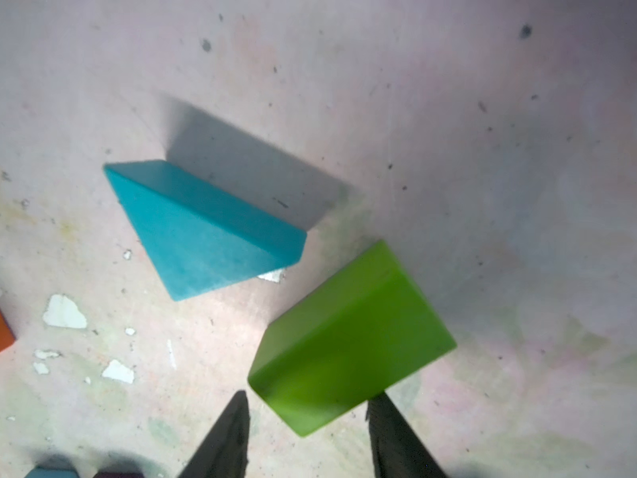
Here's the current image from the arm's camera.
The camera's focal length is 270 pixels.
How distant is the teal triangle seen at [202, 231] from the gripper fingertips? Approximately 64 mm.
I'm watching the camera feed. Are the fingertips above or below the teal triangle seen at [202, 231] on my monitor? In the 2D image, the fingertips are below the teal triangle seen at [202, 231].
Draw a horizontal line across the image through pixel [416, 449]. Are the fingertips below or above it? The fingertips appear above pixel [416, 449] in the image.
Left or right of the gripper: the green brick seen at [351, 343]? Right, I think.
